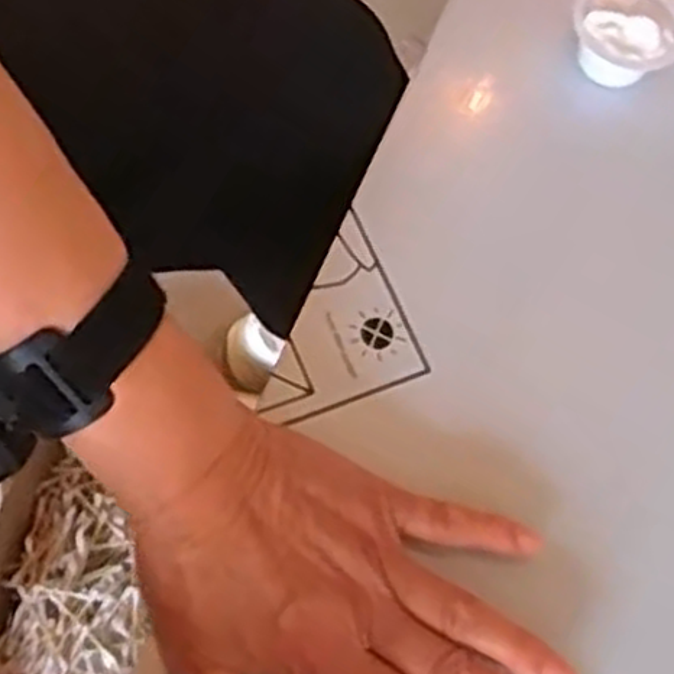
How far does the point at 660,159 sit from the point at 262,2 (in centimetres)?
20.0

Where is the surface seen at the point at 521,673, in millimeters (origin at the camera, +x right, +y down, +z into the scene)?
(65, 118, 345)

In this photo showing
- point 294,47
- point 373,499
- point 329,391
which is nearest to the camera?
point 373,499

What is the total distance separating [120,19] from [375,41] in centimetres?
11.9

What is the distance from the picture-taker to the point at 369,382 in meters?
0.401

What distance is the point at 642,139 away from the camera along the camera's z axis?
17.82 inches

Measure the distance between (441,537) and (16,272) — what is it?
180mm

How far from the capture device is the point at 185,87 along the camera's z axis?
447mm

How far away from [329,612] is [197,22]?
26.4 cm

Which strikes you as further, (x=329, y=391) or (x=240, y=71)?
(x=240, y=71)

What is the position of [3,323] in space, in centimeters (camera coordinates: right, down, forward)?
(-10.3, -0.4, 29.8)

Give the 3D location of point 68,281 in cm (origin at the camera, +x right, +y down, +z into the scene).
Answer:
(-8.4, -1.7, 29.9)

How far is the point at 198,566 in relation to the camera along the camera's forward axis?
33.0 centimetres

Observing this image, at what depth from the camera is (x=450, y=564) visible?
37.3 cm

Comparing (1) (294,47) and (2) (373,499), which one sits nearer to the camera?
(2) (373,499)

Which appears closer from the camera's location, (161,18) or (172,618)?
(172,618)

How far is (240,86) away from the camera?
0.447m

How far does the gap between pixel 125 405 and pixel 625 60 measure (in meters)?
0.278

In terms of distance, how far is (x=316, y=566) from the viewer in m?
0.342

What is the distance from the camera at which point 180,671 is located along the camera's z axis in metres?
0.334

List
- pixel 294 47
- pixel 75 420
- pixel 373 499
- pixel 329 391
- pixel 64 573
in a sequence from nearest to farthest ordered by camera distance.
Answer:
pixel 75 420, pixel 373 499, pixel 329 391, pixel 294 47, pixel 64 573

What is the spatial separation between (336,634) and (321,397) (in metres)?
0.097

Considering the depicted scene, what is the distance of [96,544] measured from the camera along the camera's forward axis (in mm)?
767
